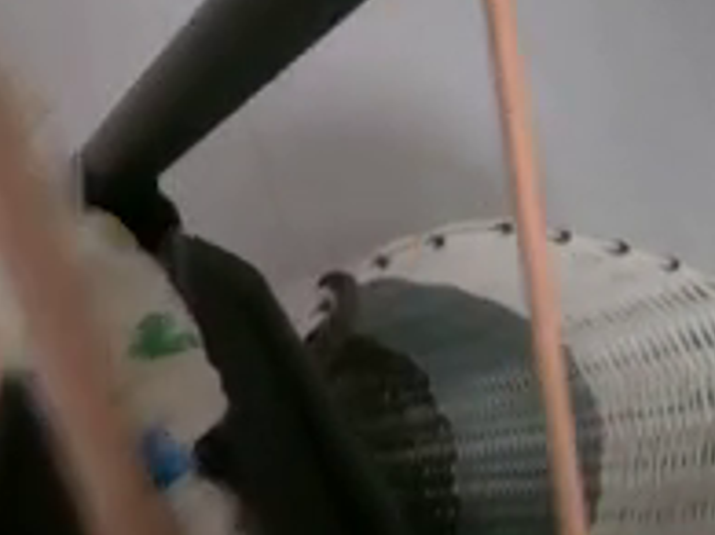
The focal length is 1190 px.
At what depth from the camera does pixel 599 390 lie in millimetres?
891

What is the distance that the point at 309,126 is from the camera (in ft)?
3.81

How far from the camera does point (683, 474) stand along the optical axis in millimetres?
814

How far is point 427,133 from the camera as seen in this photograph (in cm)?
121.6

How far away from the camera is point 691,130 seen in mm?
1346

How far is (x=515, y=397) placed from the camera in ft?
3.11

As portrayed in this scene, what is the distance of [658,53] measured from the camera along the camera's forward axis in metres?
1.34

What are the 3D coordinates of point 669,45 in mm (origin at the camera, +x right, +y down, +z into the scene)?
(303, -225, 1349)

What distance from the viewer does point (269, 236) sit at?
112.7cm

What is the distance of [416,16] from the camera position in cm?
123.1
